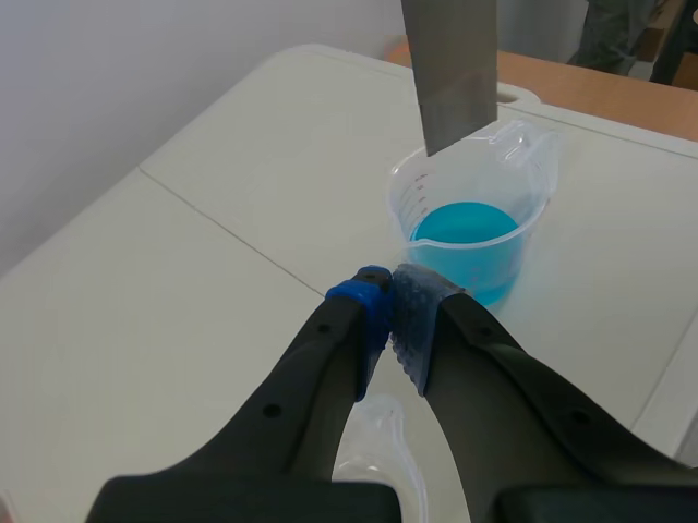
[request] What's the 3D distance the spot at pixel [575, 396] to the spot at pixel [420, 134], in centimetres?
[reply] 37.6cm
[request] What's the 3D distance the spot at pixel [512, 58] to the spot at pixel [673, 379], in centimetres?
[reply] 68.8cm
[request] What's the 3D distance the spot at pixel [151, 464] to the spot at pixel [182, 63], in centimetres?
[reply] 54.7cm
